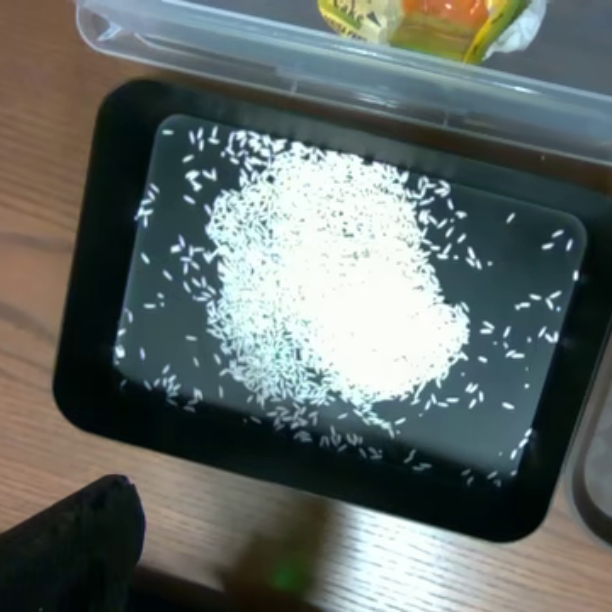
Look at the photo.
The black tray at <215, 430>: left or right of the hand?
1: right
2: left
2: left
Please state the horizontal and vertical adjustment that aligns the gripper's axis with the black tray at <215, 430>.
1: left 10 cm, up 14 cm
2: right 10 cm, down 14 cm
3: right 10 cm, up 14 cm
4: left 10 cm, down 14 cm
4: left 10 cm, down 14 cm
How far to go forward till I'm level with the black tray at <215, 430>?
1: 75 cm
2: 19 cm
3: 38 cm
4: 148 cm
2: 19 cm
